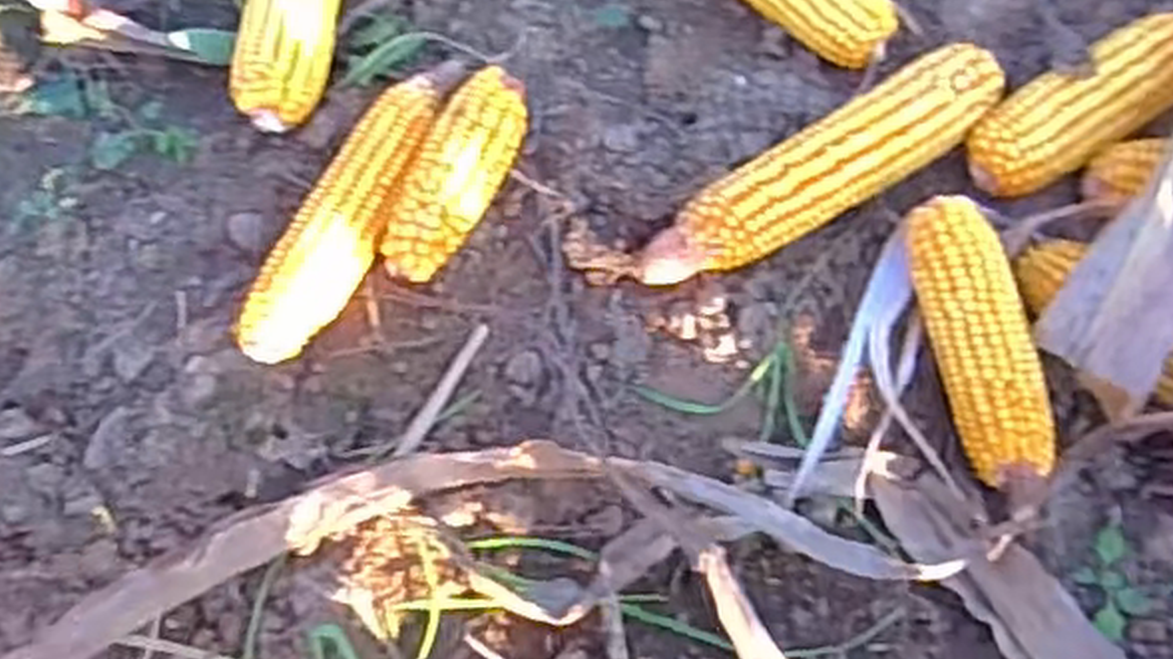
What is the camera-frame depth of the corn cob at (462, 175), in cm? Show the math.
Edge pixels: (513, 78), (395, 279)
Real size parallel to the image plane ≈ 12.7 cm
Size in the image = √((513 − 395)² + (279 − 78)²) = 233 px
Focal length ≈ 1140 px
Depth = focal length × real size ÷ size in the image = 1140 × 12.7 ÷ 233 = 62.1 cm
